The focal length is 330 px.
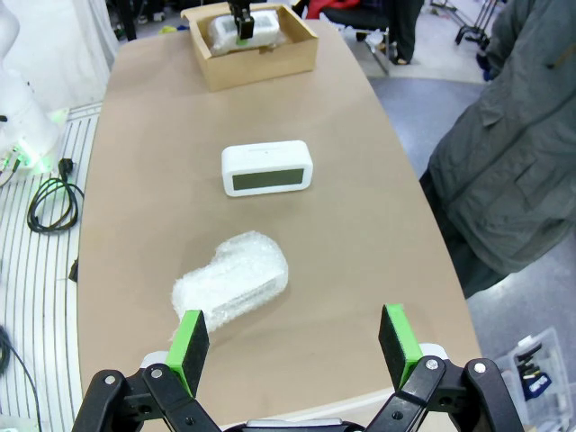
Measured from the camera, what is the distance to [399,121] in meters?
1.894

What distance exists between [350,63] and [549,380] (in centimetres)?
176.9

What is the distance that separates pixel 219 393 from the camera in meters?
0.384

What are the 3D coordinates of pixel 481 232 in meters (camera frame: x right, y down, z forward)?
(0.394, 0.019, 0.592)

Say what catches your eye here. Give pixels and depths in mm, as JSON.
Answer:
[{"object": "bare clock", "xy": [267, 167], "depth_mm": 470}, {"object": "wrapped clock", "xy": [232, 282], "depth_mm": 377}]

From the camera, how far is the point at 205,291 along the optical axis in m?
0.367

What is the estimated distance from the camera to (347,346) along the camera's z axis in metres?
0.427

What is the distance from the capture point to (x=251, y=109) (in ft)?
2.026

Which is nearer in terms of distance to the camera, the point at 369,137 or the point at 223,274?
the point at 223,274

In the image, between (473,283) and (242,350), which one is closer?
(242,350)

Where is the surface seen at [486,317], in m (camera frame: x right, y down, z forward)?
(0.964, 0.457, 1.357)

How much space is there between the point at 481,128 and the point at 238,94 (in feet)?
1.609

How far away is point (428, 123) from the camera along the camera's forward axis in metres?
1.919

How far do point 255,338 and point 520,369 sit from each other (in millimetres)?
1520

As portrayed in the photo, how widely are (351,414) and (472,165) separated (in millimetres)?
503

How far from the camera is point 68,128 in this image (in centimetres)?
74.9

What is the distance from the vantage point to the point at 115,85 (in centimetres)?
63.8

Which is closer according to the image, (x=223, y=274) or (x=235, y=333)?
(x=223, y=274)
